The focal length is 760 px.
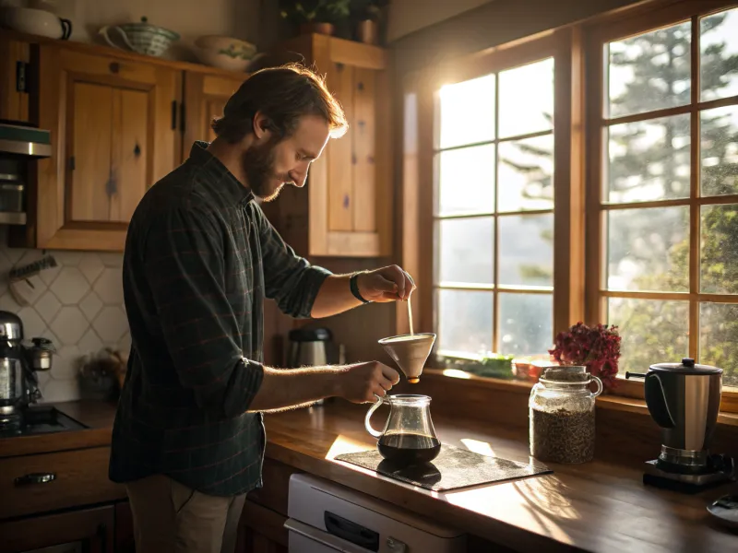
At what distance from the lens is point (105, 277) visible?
3.02 metres

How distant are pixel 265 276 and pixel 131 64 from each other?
1.14m

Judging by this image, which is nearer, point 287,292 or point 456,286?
point 287,292

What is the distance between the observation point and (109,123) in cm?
270

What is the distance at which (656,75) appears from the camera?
7.26 ft

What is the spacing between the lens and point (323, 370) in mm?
1646

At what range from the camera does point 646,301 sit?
2238 millimetres

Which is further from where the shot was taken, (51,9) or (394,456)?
(51,9)

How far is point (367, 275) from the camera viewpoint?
2.06 meters

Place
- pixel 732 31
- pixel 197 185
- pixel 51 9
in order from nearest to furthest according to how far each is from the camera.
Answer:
1. pixel 197 185
2. pixel 732 31
3. pixel 51 9

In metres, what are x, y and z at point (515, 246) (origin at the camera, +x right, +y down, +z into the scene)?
(0.51, -0.10, 2.62)

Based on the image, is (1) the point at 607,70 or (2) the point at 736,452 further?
(1) the point at 607,70

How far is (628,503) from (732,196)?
0.91m

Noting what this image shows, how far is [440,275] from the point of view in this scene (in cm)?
293

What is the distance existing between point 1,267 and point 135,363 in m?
1.41

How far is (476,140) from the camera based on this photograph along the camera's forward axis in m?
2.79

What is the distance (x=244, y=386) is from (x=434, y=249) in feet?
5.01

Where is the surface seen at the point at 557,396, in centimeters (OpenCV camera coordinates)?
(49, 31, 198)

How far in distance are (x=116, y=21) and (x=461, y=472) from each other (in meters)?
2.25

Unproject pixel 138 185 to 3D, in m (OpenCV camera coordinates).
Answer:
(-0.84, -0.33, 2.77)

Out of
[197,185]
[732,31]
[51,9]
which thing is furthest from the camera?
[51,9]

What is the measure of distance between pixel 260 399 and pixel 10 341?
4.64 ft

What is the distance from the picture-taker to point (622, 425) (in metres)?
2.06
